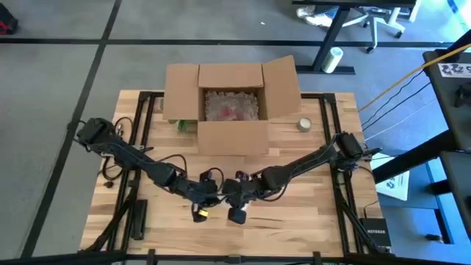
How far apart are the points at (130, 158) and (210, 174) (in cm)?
28.7
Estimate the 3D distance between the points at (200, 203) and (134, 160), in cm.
27.2
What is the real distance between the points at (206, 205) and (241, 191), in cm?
20.6
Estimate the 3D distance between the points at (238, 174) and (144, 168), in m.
0.33
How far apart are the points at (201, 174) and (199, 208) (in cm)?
13.4
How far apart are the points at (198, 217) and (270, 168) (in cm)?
29.3
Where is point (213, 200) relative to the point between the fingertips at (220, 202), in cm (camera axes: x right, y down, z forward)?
-2.4, -1.7, -4.0
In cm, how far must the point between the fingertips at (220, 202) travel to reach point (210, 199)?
7.5
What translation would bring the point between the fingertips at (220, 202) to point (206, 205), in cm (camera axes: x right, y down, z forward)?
-4.5, -0.6, -6.3
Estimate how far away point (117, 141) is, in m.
0.67
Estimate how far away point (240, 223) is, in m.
0.78
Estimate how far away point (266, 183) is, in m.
0.71
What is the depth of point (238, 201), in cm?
68.9
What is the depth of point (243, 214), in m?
0.79
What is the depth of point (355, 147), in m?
0.68
